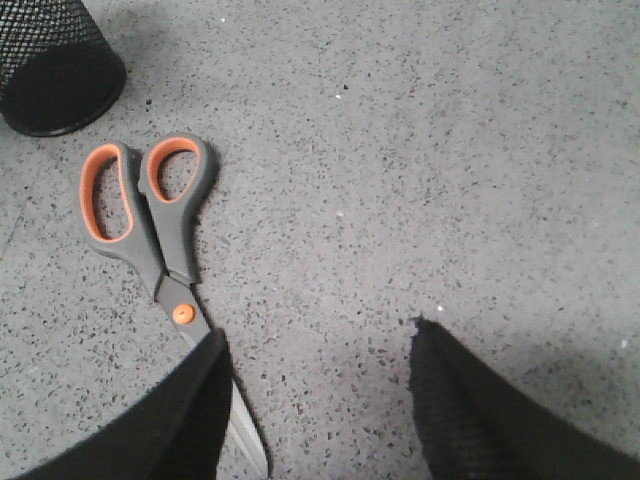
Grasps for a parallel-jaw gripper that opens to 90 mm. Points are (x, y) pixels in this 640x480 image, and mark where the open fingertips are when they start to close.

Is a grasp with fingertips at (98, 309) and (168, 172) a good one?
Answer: No

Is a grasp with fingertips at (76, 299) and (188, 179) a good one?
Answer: No

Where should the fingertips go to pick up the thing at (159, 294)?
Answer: [[75, 239], [232, 176]]

